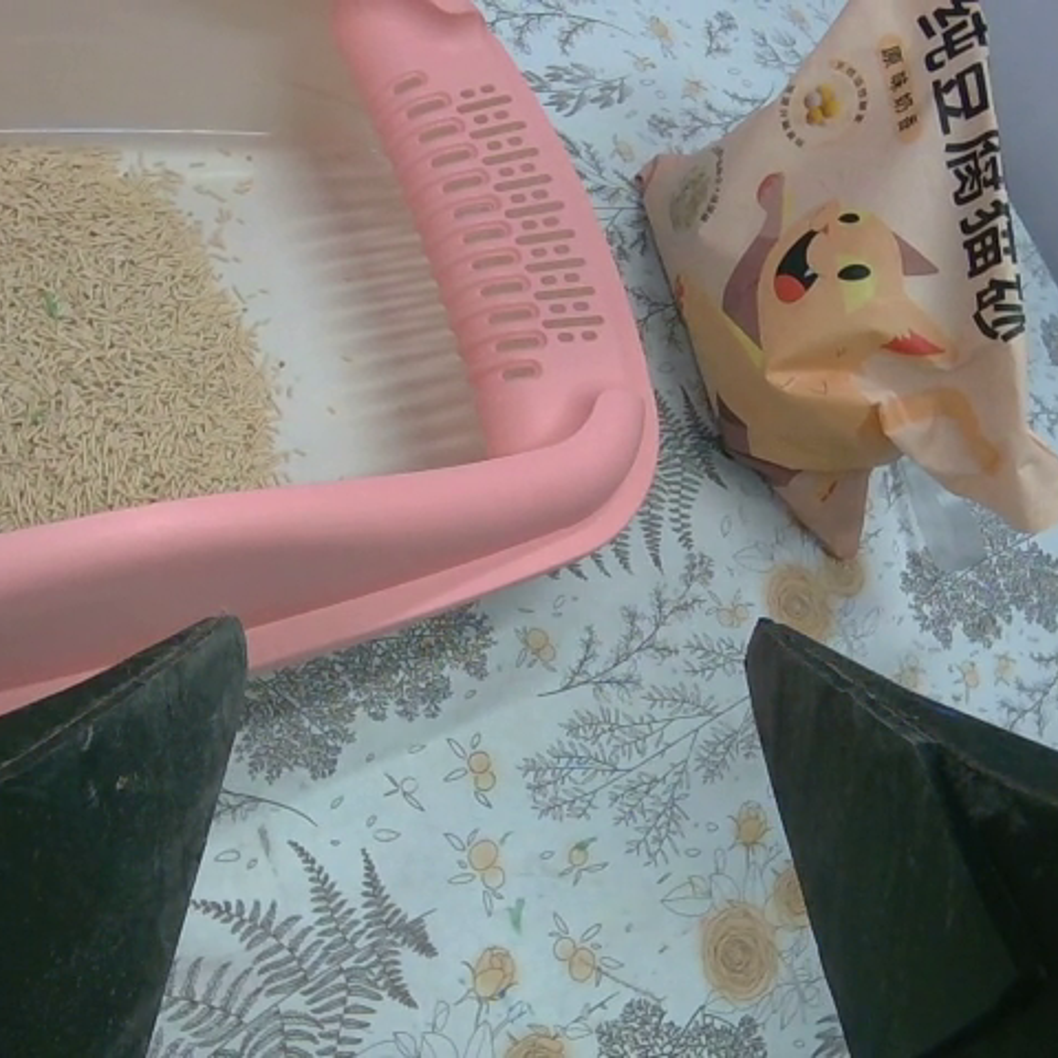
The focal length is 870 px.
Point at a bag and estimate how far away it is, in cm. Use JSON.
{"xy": [838, 252], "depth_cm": 38.0}
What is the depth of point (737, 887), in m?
0.39
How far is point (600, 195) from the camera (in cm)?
49.1
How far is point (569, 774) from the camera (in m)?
0.38
